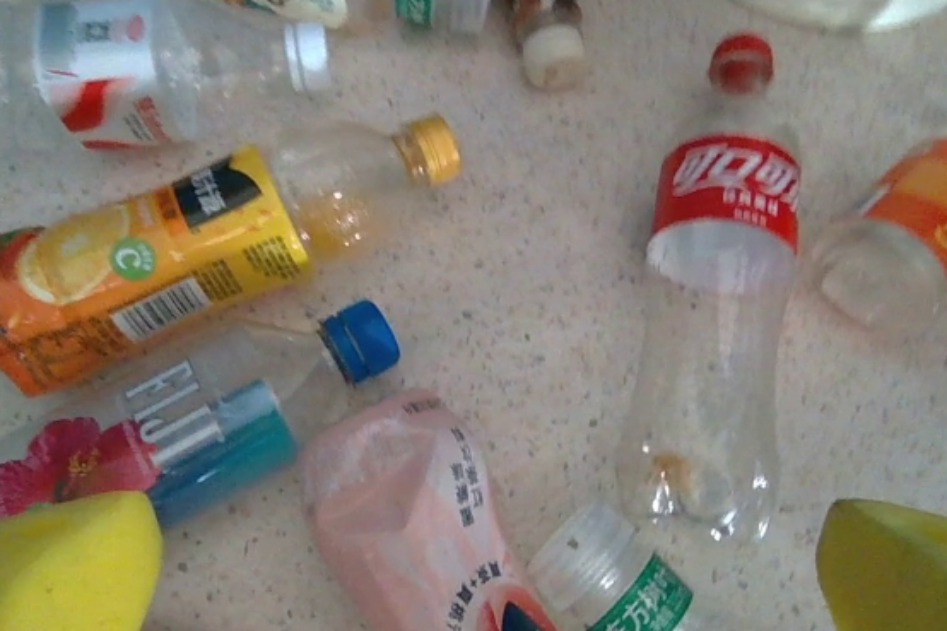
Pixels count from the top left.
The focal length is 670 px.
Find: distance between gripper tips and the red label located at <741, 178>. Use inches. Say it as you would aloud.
Nine inches.
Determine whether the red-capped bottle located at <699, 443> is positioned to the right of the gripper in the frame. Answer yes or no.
Yes.
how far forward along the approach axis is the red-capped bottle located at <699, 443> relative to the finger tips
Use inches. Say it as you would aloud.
Six inches.
